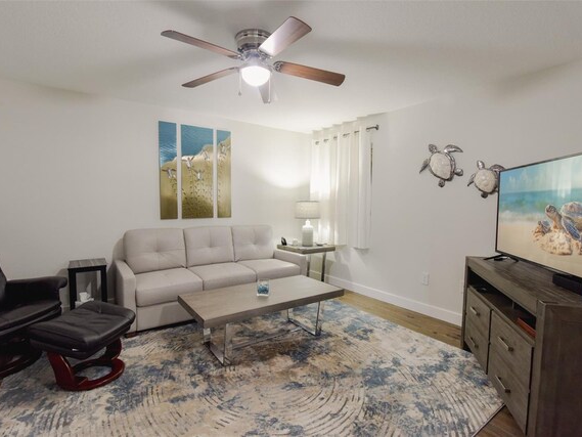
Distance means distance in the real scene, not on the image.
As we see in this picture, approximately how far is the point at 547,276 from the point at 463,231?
1.15 m

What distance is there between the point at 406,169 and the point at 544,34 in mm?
1723

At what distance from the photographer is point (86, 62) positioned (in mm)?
2418

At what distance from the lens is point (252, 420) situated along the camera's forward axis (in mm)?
1721

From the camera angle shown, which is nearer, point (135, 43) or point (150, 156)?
point (135, 43)

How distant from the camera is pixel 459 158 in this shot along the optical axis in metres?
3.03

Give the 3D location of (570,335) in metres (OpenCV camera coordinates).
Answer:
(1.29, 0.54, 1.39)

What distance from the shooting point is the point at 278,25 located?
75.3 inches

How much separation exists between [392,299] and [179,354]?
2.48m

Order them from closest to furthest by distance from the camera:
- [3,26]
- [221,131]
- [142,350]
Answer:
1. [3,26]
2. [142,350]
3. [221,131]

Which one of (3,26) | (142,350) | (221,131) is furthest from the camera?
(221,131)

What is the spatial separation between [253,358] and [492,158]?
9.02 ft

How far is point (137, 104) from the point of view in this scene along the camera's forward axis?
11.4 feet

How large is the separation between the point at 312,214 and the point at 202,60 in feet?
8.30

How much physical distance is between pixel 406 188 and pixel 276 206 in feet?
6.37

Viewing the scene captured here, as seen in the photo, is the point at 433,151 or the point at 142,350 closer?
the point at 142,350

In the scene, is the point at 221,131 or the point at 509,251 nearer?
the point at 509,251

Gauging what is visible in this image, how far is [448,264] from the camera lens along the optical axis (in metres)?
3.15

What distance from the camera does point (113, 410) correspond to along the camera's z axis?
1.78m

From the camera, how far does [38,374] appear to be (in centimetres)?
212

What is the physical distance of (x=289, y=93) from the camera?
120 inches

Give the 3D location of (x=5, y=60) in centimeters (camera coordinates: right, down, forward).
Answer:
(-227, -125, 240)

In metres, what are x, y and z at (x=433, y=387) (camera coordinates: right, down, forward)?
(0.96, 1.14, 2.04)
